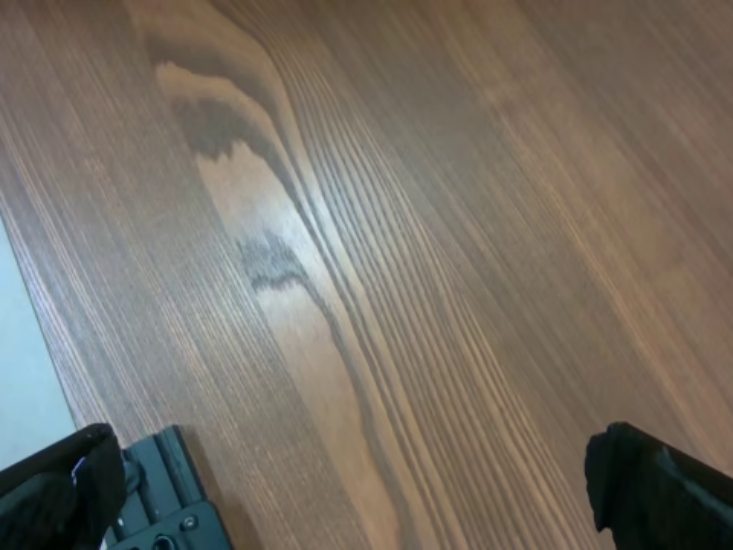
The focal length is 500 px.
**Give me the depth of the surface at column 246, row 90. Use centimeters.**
Close to 43.7 cm.

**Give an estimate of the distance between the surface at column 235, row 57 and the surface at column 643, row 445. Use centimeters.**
It's about 45.9 cm.

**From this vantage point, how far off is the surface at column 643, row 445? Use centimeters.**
It's 8.3 cm away.

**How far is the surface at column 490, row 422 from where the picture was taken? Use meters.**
It's roughly 0.378 m from the lens.

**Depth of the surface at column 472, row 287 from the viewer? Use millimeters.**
412 mm.

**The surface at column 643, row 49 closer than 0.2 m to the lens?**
No

